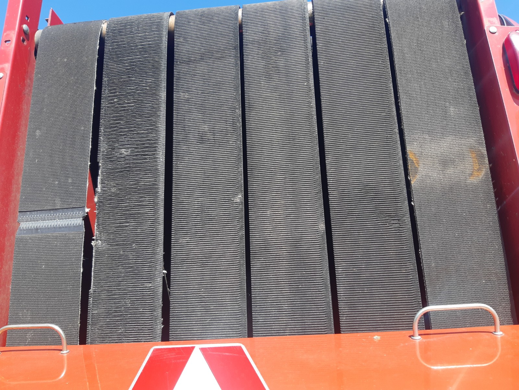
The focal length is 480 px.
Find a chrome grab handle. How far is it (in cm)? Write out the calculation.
Pixel: (455, 307)
Endpoints: (415, 318), (496, 313)
Apparent span = √((496 - 415)² + (318 - 313)²) = 81 px
Actual span ≈ 15.0 cm
Distance from the camera = focal length · actual span / apparent span = 480 · 15.0 / 81 = 88.9 cm
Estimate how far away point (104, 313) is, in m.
1.066
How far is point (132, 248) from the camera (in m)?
1.088
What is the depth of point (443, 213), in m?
1.063
